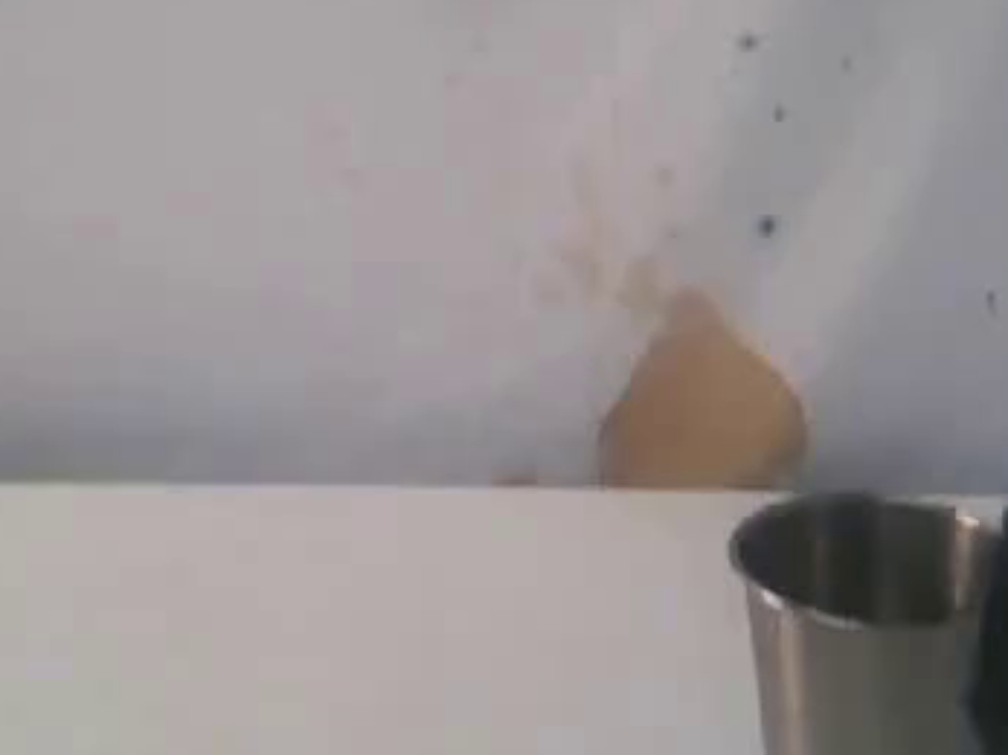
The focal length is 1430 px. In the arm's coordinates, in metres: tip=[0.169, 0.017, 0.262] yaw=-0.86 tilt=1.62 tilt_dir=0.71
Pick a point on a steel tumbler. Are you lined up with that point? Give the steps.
Steel tumbler: pixel (864, 741)
Going straight down, the gripper lands: below the image
Error right in the image ≈ 0.124 m
Error up in the image ≈ 0.252 m
Image right, in the arm's axes = (cos(yaw), sin(yaw)) = (cos(-0.86), sin(-0.86)) = (0.652, -0.758)
Image up, in the arm's axes = (-sin(yaw), cos(yaw)) = (0.758, 0.652)
Move = error right * image right + error up * image up = 0.124 * (0.652, -0.758) + 0.252 * (0.758, 0.652) = (0.272, 0.070) m
Goal = tip + move = (0.169, 0.017) + (0.272, 0.070) = (0.441, 0.087) m
Length of the move = sqrt(0.272^2 + 0.070^2) = 0.281 m
Lined up (within 0.02 m)? 0.281 >= 0.02, so no
